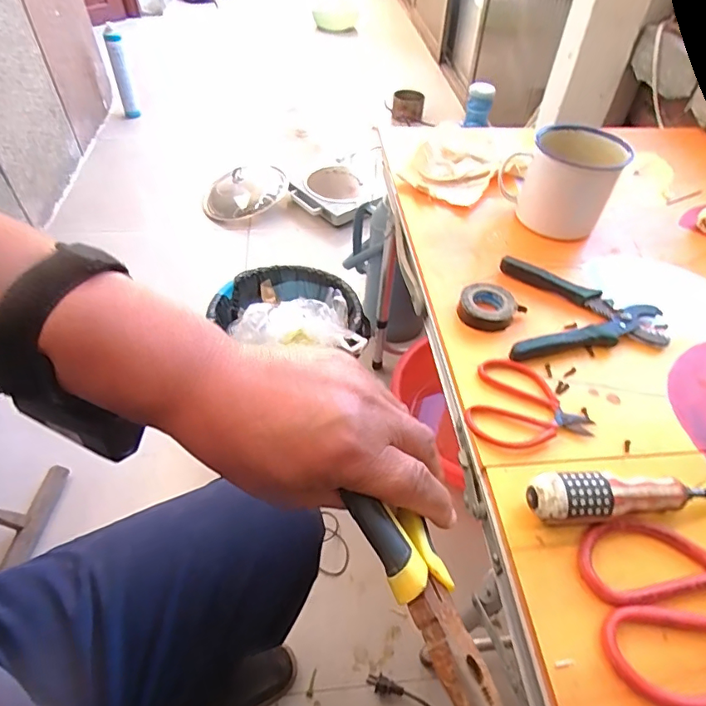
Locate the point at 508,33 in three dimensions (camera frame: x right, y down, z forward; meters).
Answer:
(0.573, -1.176, 1.787)

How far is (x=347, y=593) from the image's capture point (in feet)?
2.682

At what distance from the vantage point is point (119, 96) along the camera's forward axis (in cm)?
191.2

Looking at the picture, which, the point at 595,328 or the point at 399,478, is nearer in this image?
the point at 399,478

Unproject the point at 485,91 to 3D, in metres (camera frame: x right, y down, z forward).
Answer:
(0.267, -0.527, 0.980)

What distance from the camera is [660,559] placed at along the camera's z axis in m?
0.336

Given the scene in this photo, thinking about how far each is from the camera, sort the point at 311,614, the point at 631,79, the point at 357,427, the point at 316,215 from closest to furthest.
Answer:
the point at 357,427 < the point at 311,614 < the point at 631,79 < the point at 316,215

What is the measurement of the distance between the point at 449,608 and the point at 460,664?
0.081 ft

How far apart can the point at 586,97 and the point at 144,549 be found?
1095 mm

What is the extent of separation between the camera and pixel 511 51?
1.851 m

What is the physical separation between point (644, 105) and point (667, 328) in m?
0.674

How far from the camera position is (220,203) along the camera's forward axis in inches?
59.26

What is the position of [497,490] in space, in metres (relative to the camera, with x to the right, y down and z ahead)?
(0.109, 0.104, 0.366)

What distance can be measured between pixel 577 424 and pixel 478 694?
0.853 ft

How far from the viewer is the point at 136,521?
44.4 cm

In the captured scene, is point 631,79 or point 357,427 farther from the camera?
point 631,79

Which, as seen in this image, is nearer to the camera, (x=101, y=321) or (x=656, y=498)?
(x=101, y=321)

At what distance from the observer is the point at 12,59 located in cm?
131.2

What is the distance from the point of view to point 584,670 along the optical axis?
0.952 feet

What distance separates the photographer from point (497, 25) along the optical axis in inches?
69.77

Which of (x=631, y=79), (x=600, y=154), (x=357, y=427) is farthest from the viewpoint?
(x=631, y=79)

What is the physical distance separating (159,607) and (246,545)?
0.262 feet

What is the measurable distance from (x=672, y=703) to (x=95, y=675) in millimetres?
377
